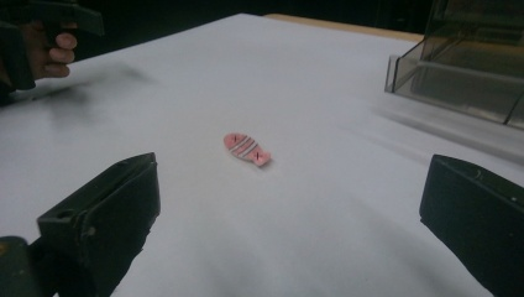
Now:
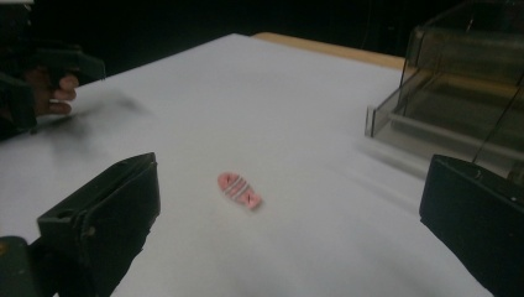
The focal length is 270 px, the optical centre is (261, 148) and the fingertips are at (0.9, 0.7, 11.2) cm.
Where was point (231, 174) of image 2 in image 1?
[239, 134]
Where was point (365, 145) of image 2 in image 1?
[382, 108]
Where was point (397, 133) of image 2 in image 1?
[422, 84]
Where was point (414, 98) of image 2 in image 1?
[438, 57]
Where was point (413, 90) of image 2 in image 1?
[436, 50]
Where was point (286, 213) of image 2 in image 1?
[297, 170]
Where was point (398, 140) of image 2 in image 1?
[423, 95]
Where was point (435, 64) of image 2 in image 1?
[462, 18]
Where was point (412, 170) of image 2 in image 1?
[435, 131]
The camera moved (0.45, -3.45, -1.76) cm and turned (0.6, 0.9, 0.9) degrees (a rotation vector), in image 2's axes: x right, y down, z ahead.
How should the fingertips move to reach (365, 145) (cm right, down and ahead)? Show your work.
Same point in image 1: (382, 108)
Lens distortion: small
With the camera's turn undone = (382, 108) rotated by (-0.6, -0.9, -0.9) degrees = (376, 109)
Parallax in y = 109 - 145 = -36 px
Pixels from centre = 109 - 148 = -39 px
Depth = (focal length * move down - pixels from centre * move ahead) / parallax = (270 * (-3.45) - (-39) * (-1.76)) / (-36) = (-931.5 - 68.64) / (-36) = -1000.14 / (-36) = 27.8 cm
Right of the camera = (x - centre x) * depth / focal length = (365 - 261) * 27.8 / 270 = 10.7 cm
Down from the camera = (y - centre y) * depth / focal length = (145 - 148) * 27.8 / 270 = -0.3 cm
From the fingertips = (right, down, depth) - fingertips = (10.7, -0.3, 27.8) - (0.9, 0.7, 11.2) = (9.8, -1.0, 16.6) cm
Would closing now pinch that exact spot? no
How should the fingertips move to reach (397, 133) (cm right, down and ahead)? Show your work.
Same point in image 1: (422, 84)
Lens distortion: small
With the camera's turn undone = (422, 84) rotated by (-0.6, -0.9, -0.9) degrees = (415, 85)
Parallax in y = 85 - 133 = -48 px
Pixels from centre = 85 - 148 = -63 px
Depth = (focal length * move down - pixels from centre * move ahead) / parallax = (270 * (-3.45) - (-63) * (-1.76)) / (-48) = (-931.5 - 110.88) / (-48) = -1042.38 / (-48) = 21.7 cm
Right of the camera = (x - centre x) * depth / focal length = (397 - 261) * 21.7 / 270 = 10.9 cm
Down from the camera = (y - centre y) * depth / focal length = (133 - 148) * 21.7 / 270 = -1.2 cm
From the fingertips = (right, down, depth) - fingertips = (10.9, -1.2, 21.7) - (0.9, 0.7, 11.2) = (10.0, -1.9, 10.5) cm
Would closing now pinch that exact spot? no
